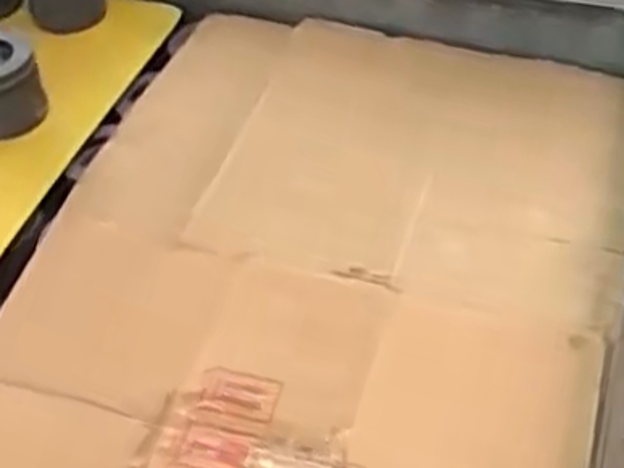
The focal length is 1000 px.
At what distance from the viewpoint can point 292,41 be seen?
1074mm

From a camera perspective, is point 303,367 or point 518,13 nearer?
point 303,367

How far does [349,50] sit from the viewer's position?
42.10 inches

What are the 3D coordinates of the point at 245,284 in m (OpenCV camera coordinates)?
(-0.054, 0.041, 0.835)

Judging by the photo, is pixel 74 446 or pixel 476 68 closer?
pixel 74 446

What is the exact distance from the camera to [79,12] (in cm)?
111.5

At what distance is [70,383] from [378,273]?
26.8cm

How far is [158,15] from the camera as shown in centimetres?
116.7

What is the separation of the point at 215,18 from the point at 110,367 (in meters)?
0.446

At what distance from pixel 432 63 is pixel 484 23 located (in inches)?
2.76

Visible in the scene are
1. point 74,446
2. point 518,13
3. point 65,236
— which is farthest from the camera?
point 518,13

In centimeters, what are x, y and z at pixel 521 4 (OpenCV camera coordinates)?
(21.3, -23.4, 100.5)

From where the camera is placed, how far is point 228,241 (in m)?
0.886

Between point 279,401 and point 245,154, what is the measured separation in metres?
0.302

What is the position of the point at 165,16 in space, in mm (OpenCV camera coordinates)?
(-169, -250, 1148)

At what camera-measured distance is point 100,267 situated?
0.874 m

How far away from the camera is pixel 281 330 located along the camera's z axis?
2.629 ft

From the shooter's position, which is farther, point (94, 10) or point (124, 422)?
point (94, 10)

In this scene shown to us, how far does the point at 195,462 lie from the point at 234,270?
0.169 metres

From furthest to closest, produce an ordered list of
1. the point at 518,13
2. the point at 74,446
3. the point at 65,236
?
the point at 518,13 → the point at 65,236 → the point at 74,446

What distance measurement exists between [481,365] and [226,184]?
0.977ft

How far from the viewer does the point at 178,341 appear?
814mm

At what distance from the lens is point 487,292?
0.859m
